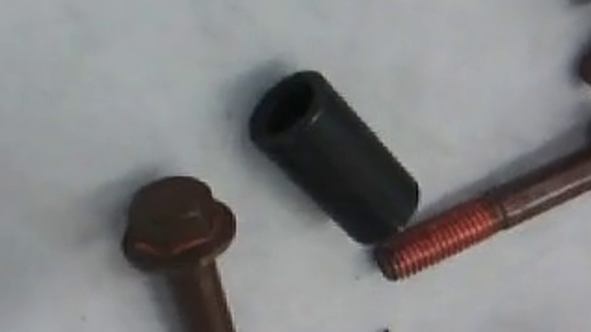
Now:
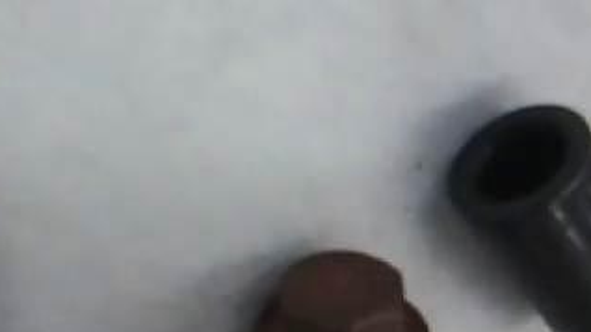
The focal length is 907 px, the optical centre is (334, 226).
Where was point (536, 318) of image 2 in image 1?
[326, 216]
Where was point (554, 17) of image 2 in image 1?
[308, 14]
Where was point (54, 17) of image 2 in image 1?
out of view
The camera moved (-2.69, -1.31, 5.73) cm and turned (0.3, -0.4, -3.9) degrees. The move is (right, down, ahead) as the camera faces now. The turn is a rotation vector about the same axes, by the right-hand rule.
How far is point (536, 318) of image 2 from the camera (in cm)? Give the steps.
Same point in image 1: (326, 216)
Lens distortion: small
Corrected for the turn = (326, 216) rotated by (-0.3, 0.4, 3.9) degrees = (333, 220)
Parallax in x = 333 - 536 = -203 px
Pixels from centre = 333 - 334 = -1 px
Depth = (focal length * move right - pixels from centre * move ahead) / parallax = (907 * (-2.69) - (-1) * 5.73) / (-203) = (-2439.83 - (-5.73)) / (-203) = -2434.1 / (-203) = 12.0 cm
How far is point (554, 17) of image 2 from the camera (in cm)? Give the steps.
Same point in image 1: (308, 14)
Lens distortion: small
Corrected for the turn = (308, 14) rotated by (-0.3, 0.4, 3.9) degrees = (329, 18)
Parallax in x = 329 - 554 = -225 px
Pixels from centre = 329 - 334 = -5 px
Depth = (focal length * move right - pixels from centre * move ahead) / parallax = (907 * (-2.69) - (-5) * 5.73) / (-225) = (-2439.83 - (-28.65)) / (-225) = -2411.18 / (-225) = 10.7 cm
